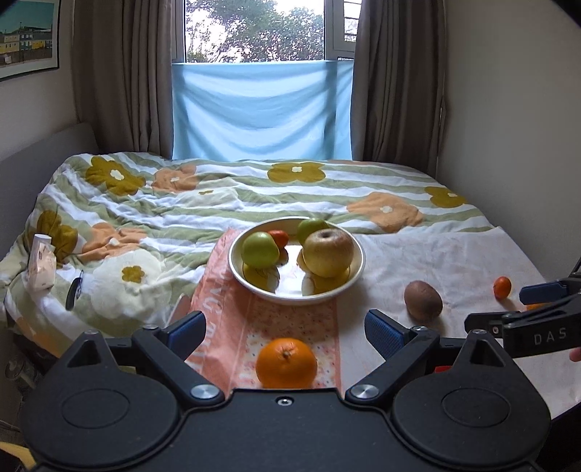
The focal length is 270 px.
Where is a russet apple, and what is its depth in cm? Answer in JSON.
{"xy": [327, 249], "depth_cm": 35.9}
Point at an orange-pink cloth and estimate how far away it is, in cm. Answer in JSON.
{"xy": [243, 321], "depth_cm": 33.9}
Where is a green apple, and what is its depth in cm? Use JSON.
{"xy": [259, 248], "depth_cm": 38.8}
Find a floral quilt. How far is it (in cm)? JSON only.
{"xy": [140, 222], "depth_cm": 94.5}
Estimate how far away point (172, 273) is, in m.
0.709
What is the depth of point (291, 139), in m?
1.628
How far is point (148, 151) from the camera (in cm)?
148.2
